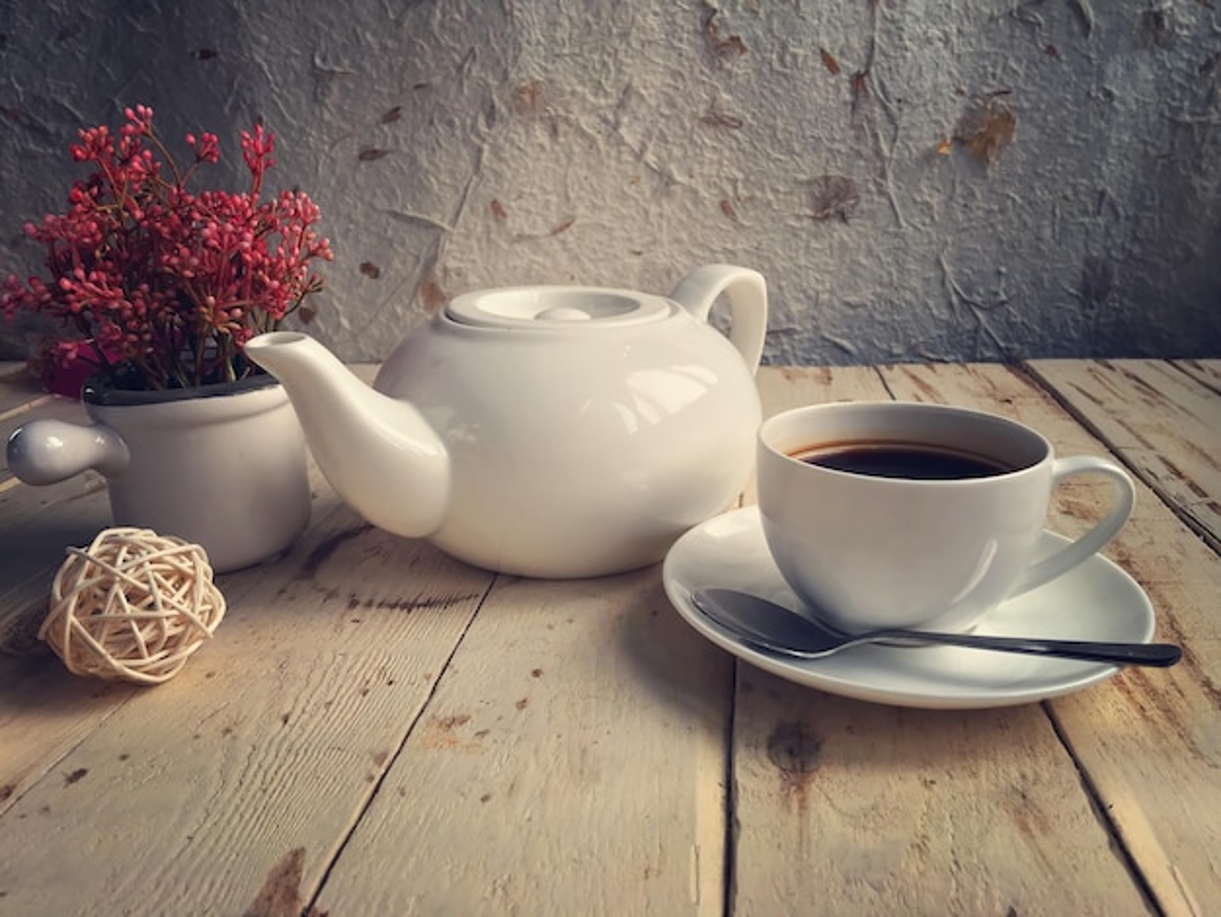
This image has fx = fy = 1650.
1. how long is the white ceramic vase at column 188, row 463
around 11.2 cm
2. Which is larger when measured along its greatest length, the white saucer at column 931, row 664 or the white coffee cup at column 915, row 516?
the white saucer
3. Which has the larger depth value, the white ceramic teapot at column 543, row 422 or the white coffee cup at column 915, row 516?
the white ceramic teapot
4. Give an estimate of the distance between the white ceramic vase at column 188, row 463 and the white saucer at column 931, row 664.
around 28.2 cm
